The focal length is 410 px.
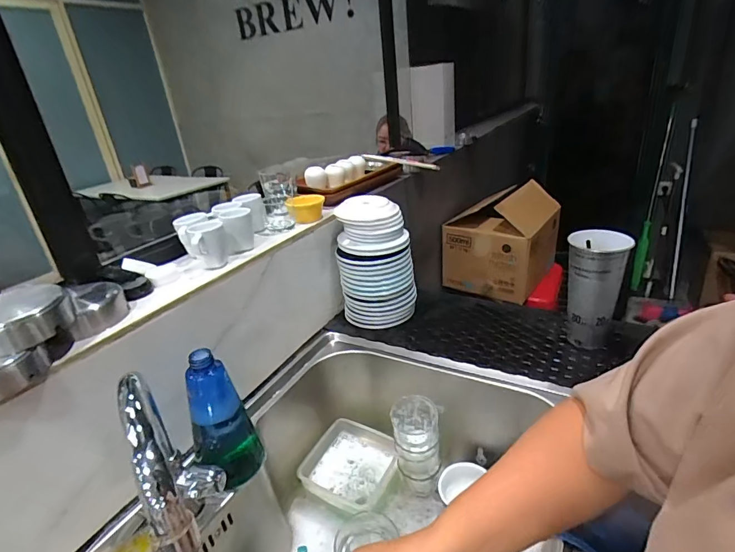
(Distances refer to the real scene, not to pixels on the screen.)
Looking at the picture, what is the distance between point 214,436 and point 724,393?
496 mm

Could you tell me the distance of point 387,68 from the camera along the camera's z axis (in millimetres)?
1102

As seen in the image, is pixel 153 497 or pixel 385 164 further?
pixel 385 164

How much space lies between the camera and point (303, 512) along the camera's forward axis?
675 mm

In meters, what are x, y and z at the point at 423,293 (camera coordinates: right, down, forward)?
(0.118, 0.037, 0.869)

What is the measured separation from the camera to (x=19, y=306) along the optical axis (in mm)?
413

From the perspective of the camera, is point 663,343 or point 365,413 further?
point 365,413

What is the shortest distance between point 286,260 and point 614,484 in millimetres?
539

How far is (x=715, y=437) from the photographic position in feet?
0.817

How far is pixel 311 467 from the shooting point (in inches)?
27.76

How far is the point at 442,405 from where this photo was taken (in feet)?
2.339

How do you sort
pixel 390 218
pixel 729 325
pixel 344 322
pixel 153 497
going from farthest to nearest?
pixel 344 322 → pixel 390 218 → pixel 729 325 → pixel 153 497

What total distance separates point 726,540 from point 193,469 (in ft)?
1.560

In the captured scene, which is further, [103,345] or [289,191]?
[289,191]

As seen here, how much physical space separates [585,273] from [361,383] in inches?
16.58

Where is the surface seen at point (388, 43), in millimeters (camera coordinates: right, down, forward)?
(53, -577, 1024)

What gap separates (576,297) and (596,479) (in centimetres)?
32.7

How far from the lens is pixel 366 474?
695 millimetres

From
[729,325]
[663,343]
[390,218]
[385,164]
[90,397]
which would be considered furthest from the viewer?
[385,164]

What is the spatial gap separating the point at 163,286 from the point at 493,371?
49.8 centimetres

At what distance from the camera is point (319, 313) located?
2.629 feet

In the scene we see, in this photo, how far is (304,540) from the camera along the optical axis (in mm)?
648

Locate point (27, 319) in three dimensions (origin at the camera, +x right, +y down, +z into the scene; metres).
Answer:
(-0.332, 0.043, 0.403)
